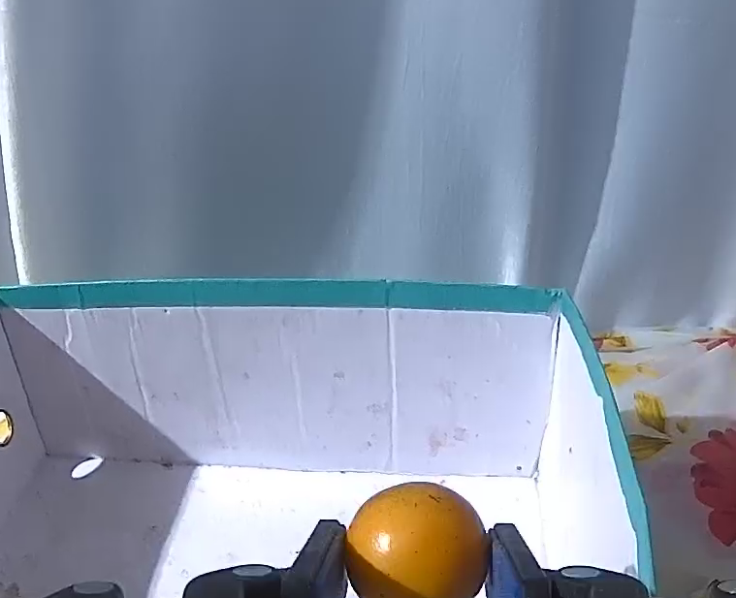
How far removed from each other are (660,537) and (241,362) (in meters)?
0.21

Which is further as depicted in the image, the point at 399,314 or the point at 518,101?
the point at 518,101

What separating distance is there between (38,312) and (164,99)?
129 mm

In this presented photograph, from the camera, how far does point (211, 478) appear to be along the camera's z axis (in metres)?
0.36

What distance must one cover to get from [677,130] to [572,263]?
0.11 m

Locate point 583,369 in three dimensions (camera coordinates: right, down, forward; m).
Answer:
(0.083, 0.027, 0.269)

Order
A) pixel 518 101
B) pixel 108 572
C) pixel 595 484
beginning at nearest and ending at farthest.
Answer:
pixel 595 484, pixel 108 572, pixel 518 101

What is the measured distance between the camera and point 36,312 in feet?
1.10

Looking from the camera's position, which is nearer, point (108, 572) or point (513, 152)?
point (108, 572)

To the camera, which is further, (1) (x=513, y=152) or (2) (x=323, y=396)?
(1) (x=513, y=152)

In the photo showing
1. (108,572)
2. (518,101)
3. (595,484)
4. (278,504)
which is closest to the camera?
(595,484)

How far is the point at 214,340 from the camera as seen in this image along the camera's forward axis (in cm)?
33.5

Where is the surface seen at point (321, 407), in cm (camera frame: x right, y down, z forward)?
(-2.3, 5.2, 34.6)

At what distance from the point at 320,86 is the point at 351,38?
0.03 metres

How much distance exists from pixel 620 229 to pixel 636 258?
0.03 meters

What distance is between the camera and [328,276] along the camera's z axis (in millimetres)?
440

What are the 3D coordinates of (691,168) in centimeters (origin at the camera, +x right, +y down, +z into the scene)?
(19.6, -8.3, 40.7)

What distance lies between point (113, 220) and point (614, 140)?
0.29m

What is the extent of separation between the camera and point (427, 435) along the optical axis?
13.65 inches

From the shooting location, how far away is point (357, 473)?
36.0cm

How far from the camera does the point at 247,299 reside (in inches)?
12.77

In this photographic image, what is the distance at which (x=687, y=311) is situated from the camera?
0.47 metres

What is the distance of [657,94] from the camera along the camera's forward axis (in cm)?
38.4
